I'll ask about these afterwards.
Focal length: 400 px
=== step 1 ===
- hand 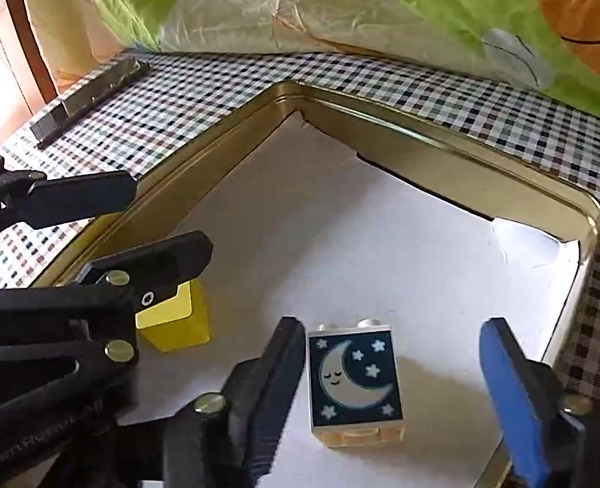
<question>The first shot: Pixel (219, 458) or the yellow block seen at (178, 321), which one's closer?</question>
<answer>Pixel (219, 458)</answer>
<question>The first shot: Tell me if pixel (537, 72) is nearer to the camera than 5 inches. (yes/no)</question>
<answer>No</answer>
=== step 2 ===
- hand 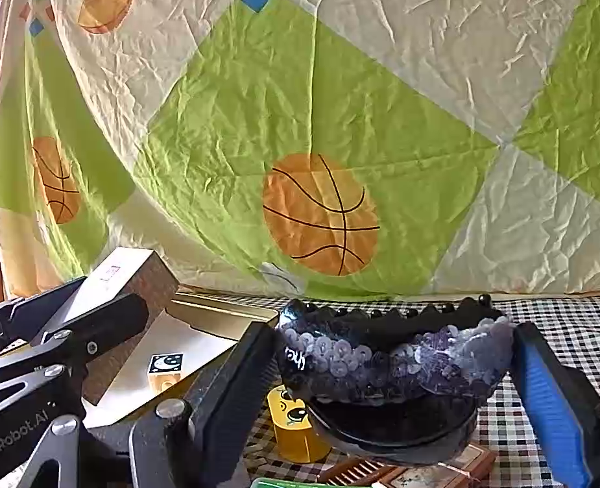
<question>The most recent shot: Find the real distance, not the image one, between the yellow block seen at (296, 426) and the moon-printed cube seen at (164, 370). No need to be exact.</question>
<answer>5 inches</answer>
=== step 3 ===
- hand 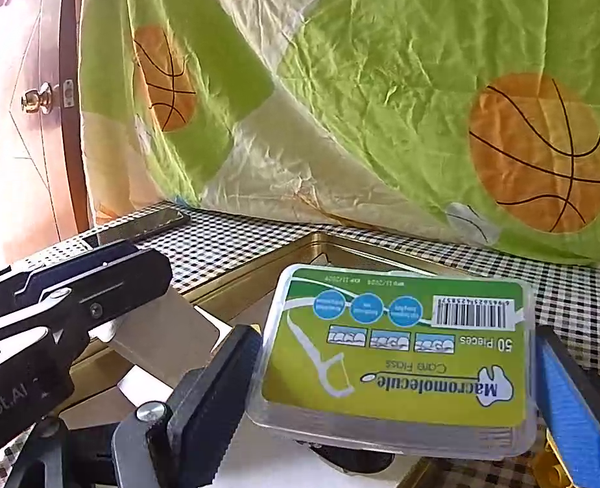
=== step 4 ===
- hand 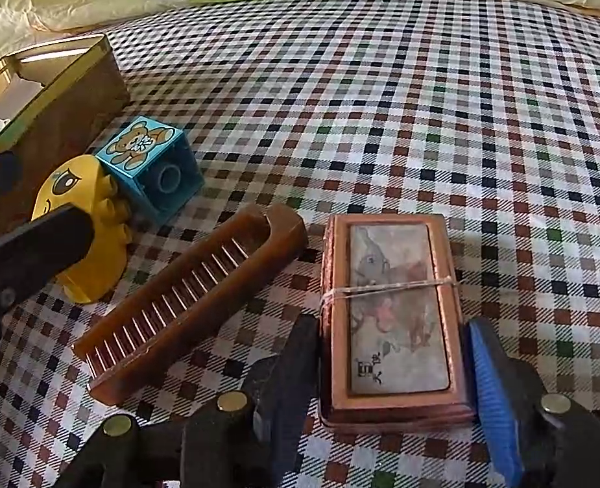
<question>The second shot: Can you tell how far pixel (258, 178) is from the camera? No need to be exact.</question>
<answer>21 inches</answer>
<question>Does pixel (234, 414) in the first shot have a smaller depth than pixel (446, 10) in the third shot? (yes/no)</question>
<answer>Yes</answer>
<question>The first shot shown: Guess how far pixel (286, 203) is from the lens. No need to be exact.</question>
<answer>9 inches</answer>
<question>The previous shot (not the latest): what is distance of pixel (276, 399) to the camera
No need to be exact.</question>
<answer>4 inches</answer>
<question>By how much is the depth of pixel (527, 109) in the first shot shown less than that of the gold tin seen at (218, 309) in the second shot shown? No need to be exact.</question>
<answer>7 inches</answer>
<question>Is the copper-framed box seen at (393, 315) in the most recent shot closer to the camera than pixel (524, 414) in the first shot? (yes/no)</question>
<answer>No</answer>
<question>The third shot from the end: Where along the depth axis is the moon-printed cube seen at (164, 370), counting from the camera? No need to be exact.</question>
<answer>12 inches</answer>
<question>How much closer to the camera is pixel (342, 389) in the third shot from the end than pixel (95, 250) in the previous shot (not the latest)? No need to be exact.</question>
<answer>2 inches</answer>
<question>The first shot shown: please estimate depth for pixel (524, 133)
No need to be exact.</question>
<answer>10 inches</answer>
